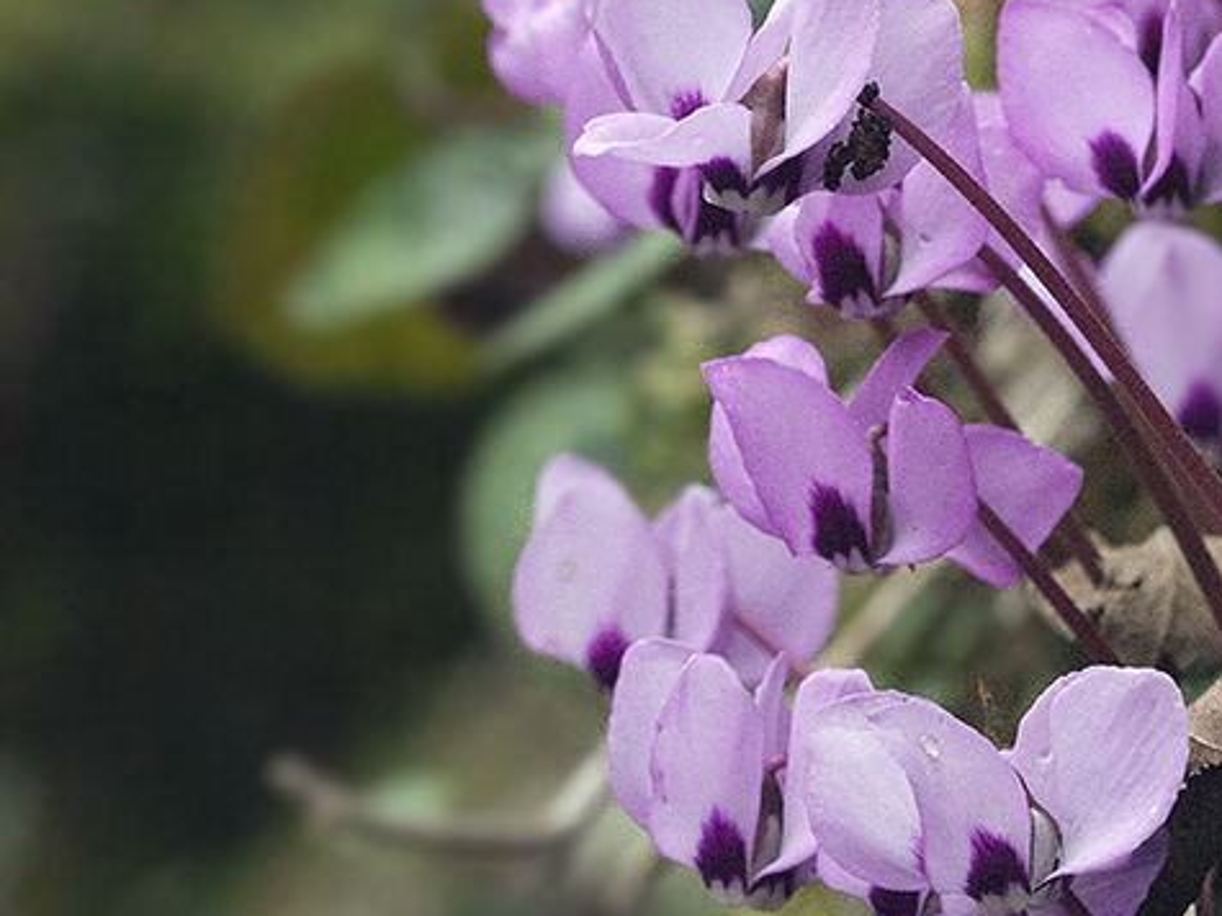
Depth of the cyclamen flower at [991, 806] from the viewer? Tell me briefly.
Maybe 245 mm.
